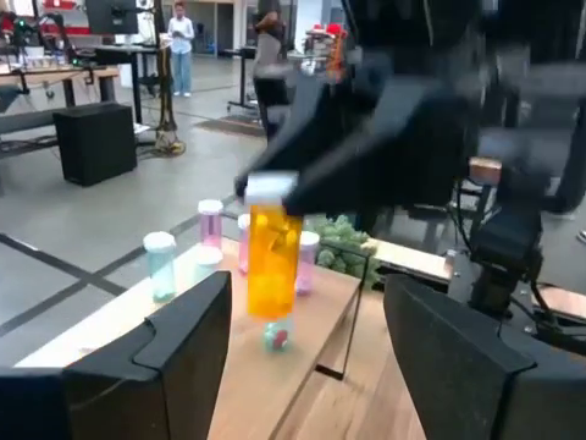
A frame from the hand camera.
Question: Is the target, the orange medicine bottle at 276,275, left or right of where the fingers are?
Answer: left

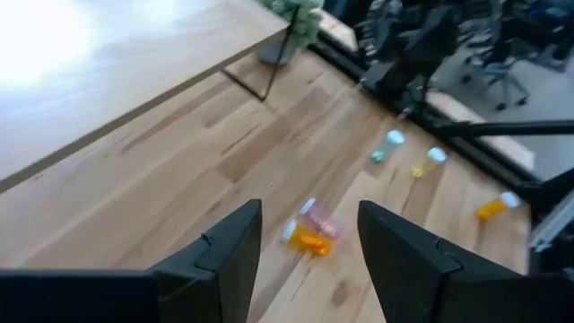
Question: Is the target, the pink bottle at 320,225, left or right of where the fingers are?
Answer: right

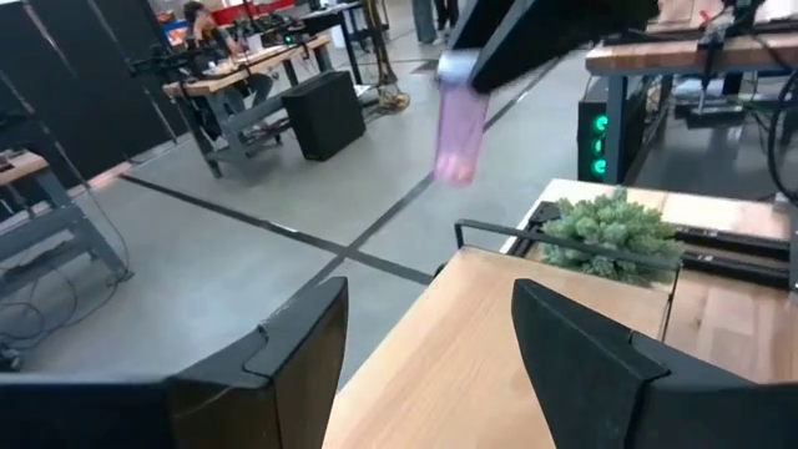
Question: Is the target, the pink bottle at 460,131, left or right of where the fingers are?
Answer: right

